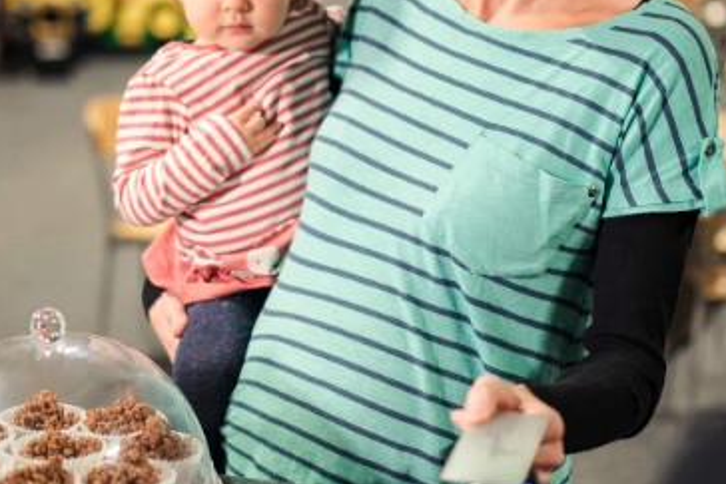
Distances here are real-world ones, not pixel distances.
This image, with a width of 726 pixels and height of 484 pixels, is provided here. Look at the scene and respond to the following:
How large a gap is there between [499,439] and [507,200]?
49cm

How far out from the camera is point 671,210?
5.07 ft

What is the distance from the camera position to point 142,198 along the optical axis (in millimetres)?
1963

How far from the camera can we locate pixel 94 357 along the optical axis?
1.65 metres

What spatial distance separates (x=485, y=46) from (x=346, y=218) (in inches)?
9.6

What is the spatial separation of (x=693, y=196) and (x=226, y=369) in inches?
26.1

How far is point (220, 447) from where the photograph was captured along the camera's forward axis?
189cm

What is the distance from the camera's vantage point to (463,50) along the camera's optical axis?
168cm

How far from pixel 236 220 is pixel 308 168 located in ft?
0.57

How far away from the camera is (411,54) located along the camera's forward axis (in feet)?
5.68

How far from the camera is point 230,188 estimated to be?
1.99 meters

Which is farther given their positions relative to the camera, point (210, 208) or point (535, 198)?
point (210, 208)

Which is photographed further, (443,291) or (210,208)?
(210,208)

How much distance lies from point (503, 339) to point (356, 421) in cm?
19

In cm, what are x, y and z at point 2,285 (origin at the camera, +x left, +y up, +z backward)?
(146, -18, -624)

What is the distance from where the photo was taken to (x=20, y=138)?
9652mm

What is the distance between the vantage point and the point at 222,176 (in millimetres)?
1925

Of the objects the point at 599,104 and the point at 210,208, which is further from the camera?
the point at 210,208

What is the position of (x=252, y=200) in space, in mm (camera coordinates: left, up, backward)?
(143, 55, -1983)

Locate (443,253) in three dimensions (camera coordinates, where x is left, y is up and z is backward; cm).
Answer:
(-9, -1, -163)

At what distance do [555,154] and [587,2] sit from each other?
192mm
